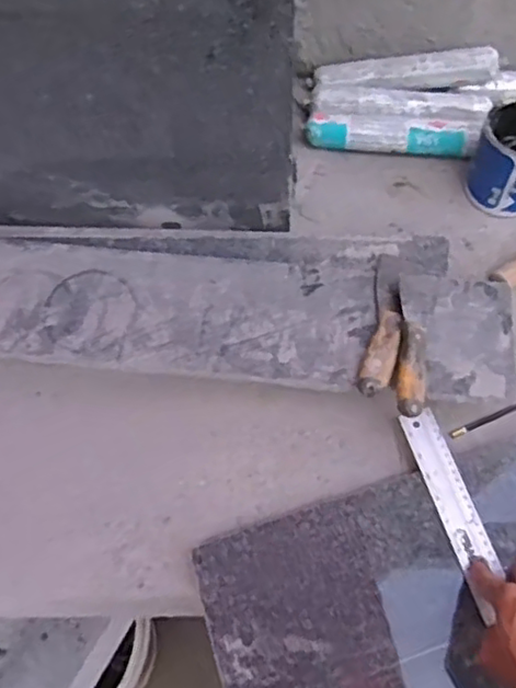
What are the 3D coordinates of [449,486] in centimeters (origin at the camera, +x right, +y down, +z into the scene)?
(21.0, 15.6, 75.9)

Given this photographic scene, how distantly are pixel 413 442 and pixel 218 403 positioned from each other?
0.764 feet

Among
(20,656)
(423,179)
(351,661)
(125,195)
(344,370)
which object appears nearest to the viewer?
(351,661)

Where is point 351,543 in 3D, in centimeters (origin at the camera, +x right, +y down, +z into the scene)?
(9.8, 21.0, 73.7)

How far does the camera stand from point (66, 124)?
2.481 feet

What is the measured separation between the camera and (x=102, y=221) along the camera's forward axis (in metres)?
0.914

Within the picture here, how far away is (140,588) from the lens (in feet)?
2.460

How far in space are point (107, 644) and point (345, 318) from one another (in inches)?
26.25

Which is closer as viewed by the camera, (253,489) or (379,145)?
(253,489)

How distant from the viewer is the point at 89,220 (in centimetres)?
91.1

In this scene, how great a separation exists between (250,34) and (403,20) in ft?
1.465

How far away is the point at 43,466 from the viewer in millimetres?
848

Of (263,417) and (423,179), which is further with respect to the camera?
(423,179)

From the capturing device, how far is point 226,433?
32.54 inches

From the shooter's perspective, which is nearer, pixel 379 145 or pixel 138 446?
pixel 138 446

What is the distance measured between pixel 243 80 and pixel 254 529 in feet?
1.524

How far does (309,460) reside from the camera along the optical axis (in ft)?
2.650

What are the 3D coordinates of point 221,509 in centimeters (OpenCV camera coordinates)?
(-3.9, 18.1, 77.7)

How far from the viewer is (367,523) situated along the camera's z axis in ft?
2.452

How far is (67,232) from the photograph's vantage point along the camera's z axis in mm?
888

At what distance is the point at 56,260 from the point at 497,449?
0.555 meters

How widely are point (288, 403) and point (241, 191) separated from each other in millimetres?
267

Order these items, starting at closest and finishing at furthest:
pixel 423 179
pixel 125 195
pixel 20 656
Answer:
pixel 125 195
pixel 423 179
pixel 20 656
